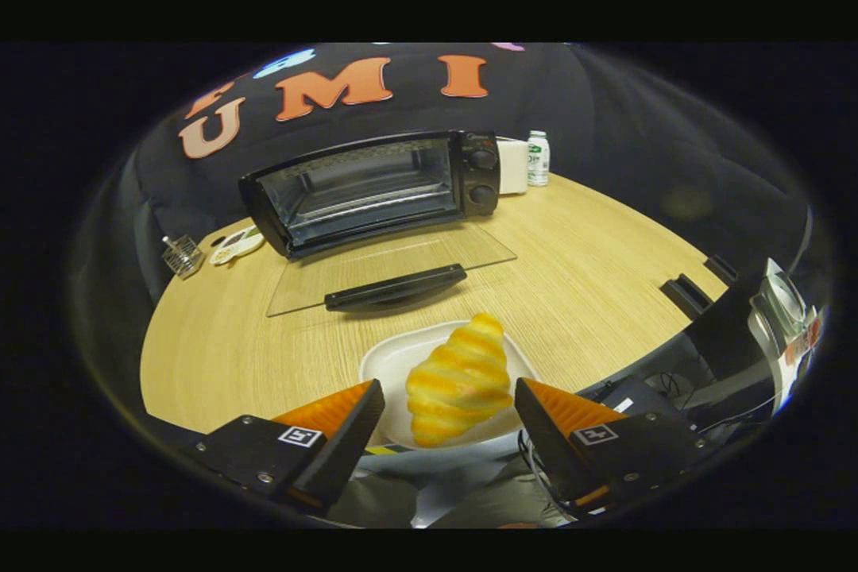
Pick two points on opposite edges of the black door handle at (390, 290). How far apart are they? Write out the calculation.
Actual span ≈ 13.6 cm
Edge pixels: (325, 306), (466, 272)
Apparent span = √((466 - 325)² + (306 - 272)²) = 145 px
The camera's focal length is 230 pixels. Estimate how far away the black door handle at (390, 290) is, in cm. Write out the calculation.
Distance = focal length × actual span / apparent span = 230 × 13.6 / 145 = 21.6 cm
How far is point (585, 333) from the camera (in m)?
0.161
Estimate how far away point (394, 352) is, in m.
0.186
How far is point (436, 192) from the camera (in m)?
0.286
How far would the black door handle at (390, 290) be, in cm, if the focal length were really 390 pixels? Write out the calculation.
Distance = focal length × actual span / apparent span = 390 × 13.6 / 145 = 36.6 cm
